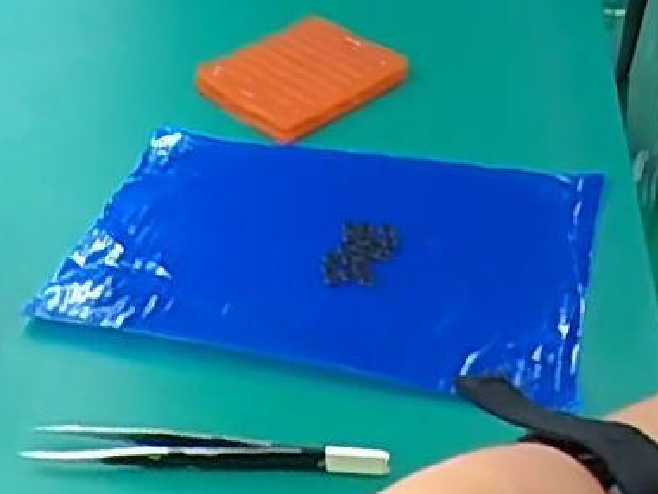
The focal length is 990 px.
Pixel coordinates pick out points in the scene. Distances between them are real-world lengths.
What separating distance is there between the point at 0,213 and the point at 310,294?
19.0 centimetres

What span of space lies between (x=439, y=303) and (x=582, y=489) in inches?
7.02

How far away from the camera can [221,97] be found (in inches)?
20.93

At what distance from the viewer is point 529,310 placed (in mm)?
401

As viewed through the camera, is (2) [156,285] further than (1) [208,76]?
No

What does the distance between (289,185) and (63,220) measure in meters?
0.130

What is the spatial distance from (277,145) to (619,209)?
6.60 inches

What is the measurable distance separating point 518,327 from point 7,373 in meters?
0.207

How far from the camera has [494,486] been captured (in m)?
0.218

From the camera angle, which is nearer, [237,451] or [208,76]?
[237,451]

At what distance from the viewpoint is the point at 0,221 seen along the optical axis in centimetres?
50.3

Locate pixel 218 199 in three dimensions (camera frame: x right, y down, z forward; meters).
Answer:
(-0.052, -0.023, 0.467)

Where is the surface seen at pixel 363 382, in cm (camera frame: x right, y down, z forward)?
(1.3, 5.1, 37.2)

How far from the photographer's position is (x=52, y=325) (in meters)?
0.409

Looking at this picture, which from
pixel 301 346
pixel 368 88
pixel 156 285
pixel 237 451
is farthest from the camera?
pixel 368 88

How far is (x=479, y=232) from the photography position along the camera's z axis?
442 mm

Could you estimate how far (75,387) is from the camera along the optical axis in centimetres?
38.8

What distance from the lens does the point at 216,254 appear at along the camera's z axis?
437 millimetres

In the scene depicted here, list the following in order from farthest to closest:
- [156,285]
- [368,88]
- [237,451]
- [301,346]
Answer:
[368,88] > [156,285] > [301,346] > [237,451]

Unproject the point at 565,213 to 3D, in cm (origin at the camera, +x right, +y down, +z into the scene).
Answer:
(10.6, -1.5, 44.6)

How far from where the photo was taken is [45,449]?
35.6cm

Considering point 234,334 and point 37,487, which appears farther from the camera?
point 234,334

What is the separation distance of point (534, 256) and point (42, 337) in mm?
210
